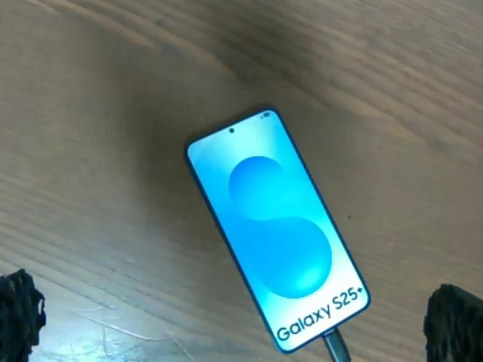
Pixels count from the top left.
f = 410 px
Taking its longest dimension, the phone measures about 0.156 metres.
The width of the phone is 0.073 metres.
